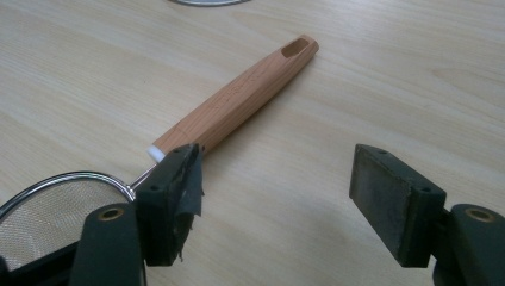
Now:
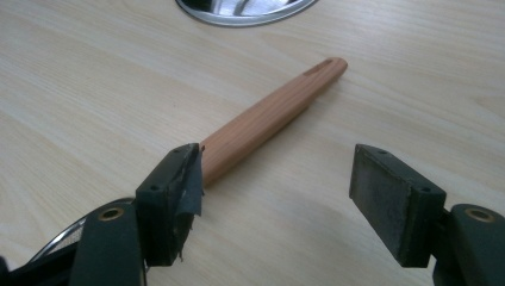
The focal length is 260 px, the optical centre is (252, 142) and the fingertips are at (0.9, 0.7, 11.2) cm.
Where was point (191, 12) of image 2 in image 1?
out of view
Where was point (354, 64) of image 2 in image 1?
[322, 41]
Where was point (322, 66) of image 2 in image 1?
[298, 47]
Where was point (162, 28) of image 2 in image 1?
[133, 7]
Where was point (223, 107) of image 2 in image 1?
[195, 83]
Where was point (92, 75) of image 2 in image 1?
[59, 54]
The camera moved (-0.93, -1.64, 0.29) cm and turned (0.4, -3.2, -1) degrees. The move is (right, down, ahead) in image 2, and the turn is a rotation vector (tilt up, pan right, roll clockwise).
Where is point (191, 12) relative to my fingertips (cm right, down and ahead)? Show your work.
Same point in image 1: out of view, so can't triangulate
Estimated depth ≈ 21.8 cm
Right of the camera = (x − centre x) × depth ÷ focal length = (191 − 252) × 21.8 ÷ 260 = -5.1 cm
Down from the camera = (y − centre y) × depth ÷ focal length = (12 − 142) × 21.8 ÷ 260 = -10.9 cm
From the fingertips = (right, down, depth) − fingertips = (-5.1, -10.9, 21.8) − (0.9, 0.7, 11.2) = (-6.0, -11.6, 10.6) cm
Between the fingers? no
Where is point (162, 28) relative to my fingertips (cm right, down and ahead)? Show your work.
Same point in image 1: (133, 7)
Lens distortion: small
Corrected for the turn = (133, 7) rotated by (-0.4, 3.2, 1) degrees = (153, 11)
Parallax in y = 11 − 28 = -17 px
Pixels from centre = 11 − 142 = -131 px
Depth = (focal length × move down − pixels from centre × move ahead) ÷ parallax = (260 × (-1.64) − (-131) × 0.29) ÷ (-17) = (-426.4 − (-37.99)) ÷ (-17) = -388.41 ÷ (-17) = 22.8 cm
Right of the camera ≈ -7.9 cm
Down from the camera ≈ -10.2 cm
From the fingertips = (right, down, depth) − fingertips = (-7.9, -10.2, 22.8) − (0.9, 0.7, 11.2) = (-8.8, -10.9, 11.6) cm
Between the fingers? no
